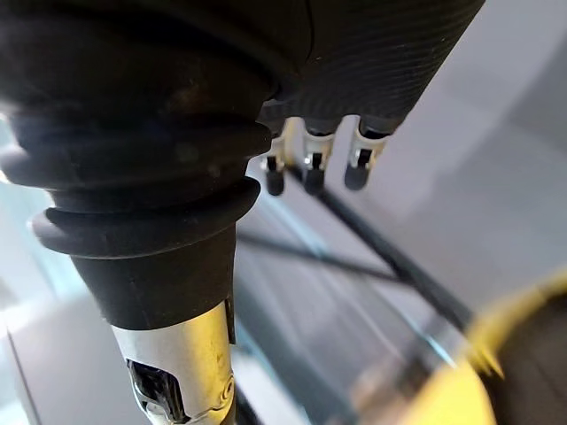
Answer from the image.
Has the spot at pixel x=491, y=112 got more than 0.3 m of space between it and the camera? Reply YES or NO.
YES
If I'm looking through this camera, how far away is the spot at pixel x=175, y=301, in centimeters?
about 7.6 cm
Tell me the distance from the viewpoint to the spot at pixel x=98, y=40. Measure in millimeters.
about 39 mm
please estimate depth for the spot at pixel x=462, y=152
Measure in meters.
about 0.657 m
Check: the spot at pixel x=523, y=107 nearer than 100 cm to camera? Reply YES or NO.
YES
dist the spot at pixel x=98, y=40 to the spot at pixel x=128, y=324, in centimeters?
about 7.1 cm
